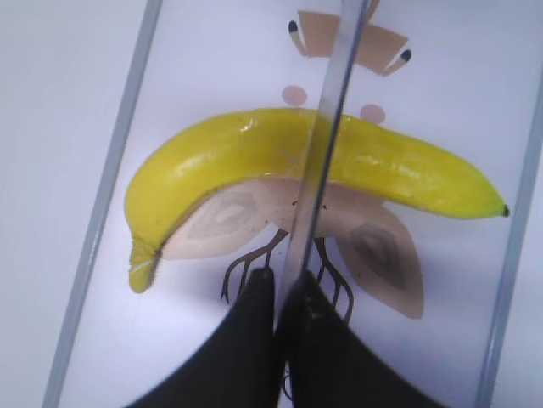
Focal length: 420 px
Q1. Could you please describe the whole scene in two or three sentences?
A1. A yellow banana lies across a white surface printed with a drawing in beige, pink and dark brown, with grey strips along two sides. A long, narrow, partly see-through piece with a dark base, likely part of the gripper, reaches up through the middle of the view in front of the banana.

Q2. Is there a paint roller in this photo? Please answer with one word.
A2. No

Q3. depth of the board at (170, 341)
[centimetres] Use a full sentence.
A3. The z-distance from the camera to the board at (170, 341) is 21.9 centimeters.

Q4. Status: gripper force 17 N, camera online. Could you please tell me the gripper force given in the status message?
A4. 17 N

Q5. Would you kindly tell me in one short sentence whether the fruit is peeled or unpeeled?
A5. The fruit is unpeeled.

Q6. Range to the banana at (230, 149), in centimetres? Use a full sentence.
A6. Seen from the camera, the banana at (230, 149) lies at a depth of 18.8 centimeters.

